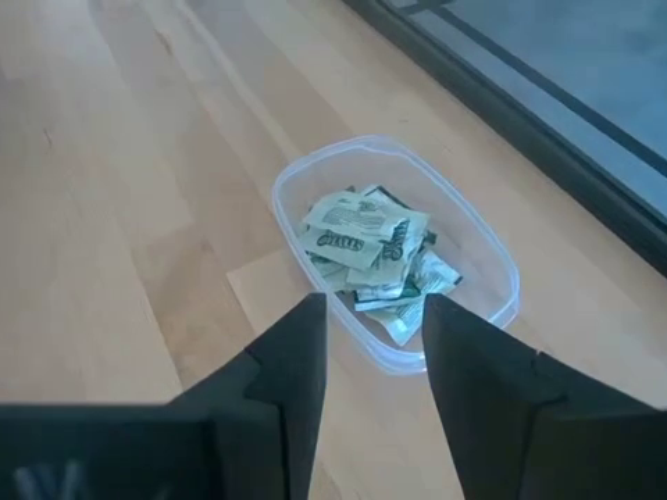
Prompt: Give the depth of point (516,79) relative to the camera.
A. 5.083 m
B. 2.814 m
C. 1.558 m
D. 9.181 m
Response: C. 1.558 m

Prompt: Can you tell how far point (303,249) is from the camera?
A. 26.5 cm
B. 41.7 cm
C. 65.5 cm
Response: A. 26.5 cm

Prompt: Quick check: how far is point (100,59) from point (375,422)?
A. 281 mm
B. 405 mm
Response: B. 405 mm

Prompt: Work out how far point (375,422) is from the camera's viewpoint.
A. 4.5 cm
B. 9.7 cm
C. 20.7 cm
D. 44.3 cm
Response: C. 20.7 cm

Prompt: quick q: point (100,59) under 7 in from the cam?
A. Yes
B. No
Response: B. No

